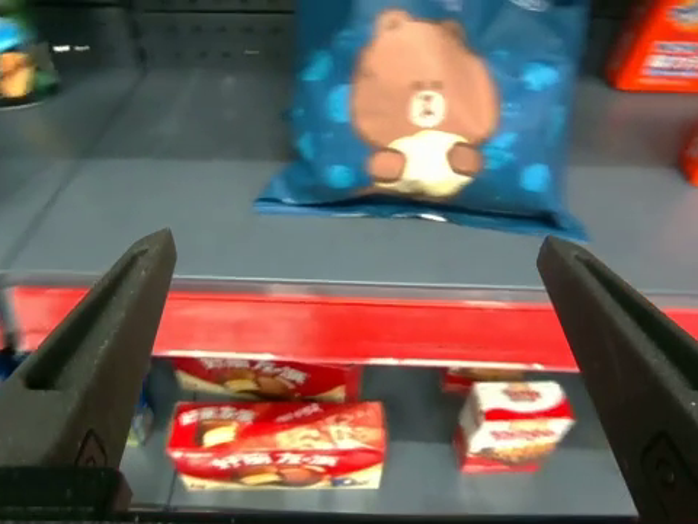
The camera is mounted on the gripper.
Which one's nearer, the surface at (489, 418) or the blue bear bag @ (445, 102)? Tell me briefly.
Closer: the blue bear bag @ (445, 102)
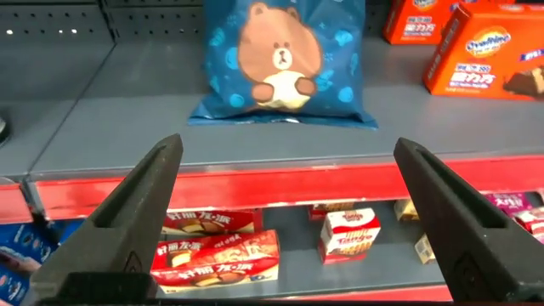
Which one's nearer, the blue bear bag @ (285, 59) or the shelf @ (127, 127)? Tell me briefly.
Closer: the blue bear bag
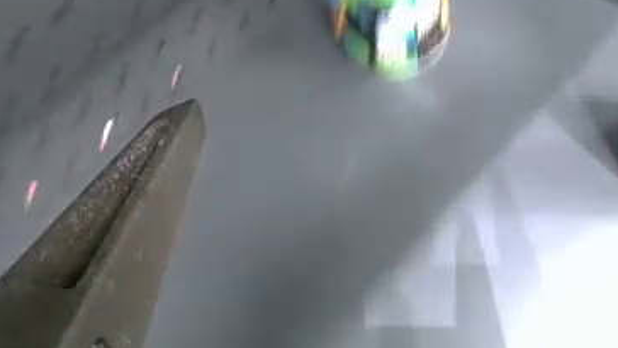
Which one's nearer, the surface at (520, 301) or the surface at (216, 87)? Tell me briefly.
Closer: the surface at (520, 301)
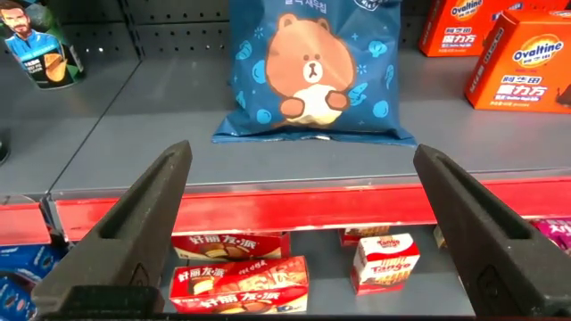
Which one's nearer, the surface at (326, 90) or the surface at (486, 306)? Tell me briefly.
Closer: the surface at (486, 306)
